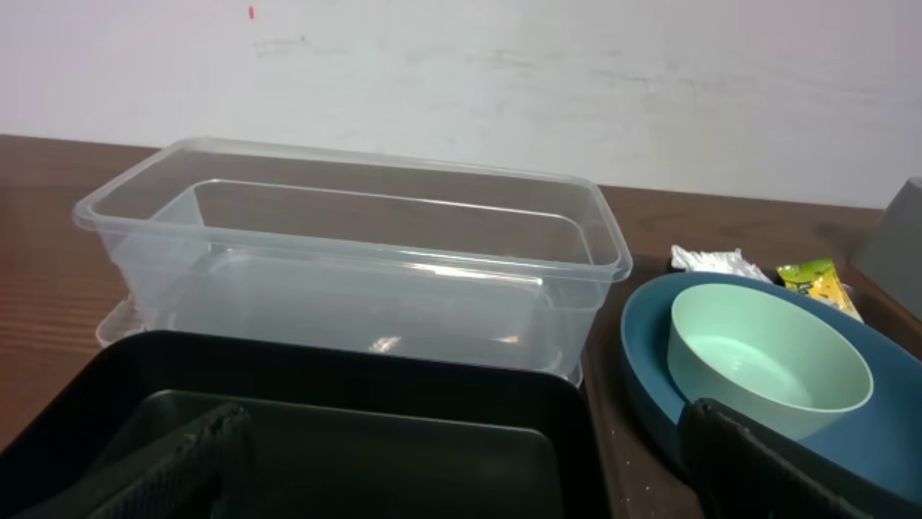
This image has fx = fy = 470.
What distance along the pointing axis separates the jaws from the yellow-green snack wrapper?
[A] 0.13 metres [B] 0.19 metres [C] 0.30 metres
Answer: C
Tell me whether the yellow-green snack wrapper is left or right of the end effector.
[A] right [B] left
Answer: A
